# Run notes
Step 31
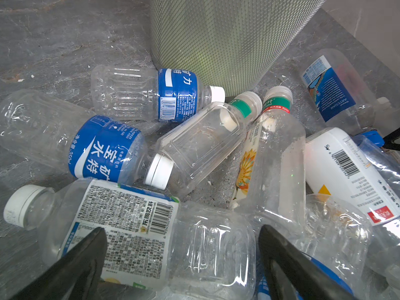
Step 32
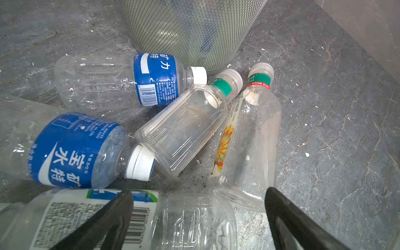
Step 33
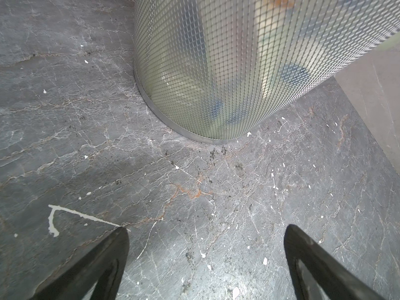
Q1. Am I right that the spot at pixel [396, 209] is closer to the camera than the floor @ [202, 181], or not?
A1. no

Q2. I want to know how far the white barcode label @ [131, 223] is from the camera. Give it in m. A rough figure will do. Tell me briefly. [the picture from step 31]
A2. Looks like 0.12 m.

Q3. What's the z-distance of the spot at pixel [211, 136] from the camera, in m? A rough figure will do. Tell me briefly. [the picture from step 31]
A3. Estimated at 0.19 m.

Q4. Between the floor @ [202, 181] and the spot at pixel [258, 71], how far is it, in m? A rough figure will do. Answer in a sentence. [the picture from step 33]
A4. My estimate is 0.14 m.

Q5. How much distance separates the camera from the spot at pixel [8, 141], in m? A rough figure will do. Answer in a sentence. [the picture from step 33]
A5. The spot at pixel [8, 141] sits about 0.16 m away.

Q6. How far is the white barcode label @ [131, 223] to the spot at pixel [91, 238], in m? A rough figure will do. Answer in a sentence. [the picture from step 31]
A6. I'd say 0.04 m.

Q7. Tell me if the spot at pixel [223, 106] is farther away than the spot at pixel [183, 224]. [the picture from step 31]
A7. yes

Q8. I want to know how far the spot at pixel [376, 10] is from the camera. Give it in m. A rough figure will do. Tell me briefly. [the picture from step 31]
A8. Estimated at 0.54 m.

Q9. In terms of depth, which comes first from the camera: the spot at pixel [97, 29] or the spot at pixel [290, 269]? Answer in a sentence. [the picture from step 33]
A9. The spot at pixel [290, 269] is nearer the lens.

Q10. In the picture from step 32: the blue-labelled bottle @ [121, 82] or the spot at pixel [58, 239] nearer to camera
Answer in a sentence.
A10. The spot at pixel [58, 239] sits closer.

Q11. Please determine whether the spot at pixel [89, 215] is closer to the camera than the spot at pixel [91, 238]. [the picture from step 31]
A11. no

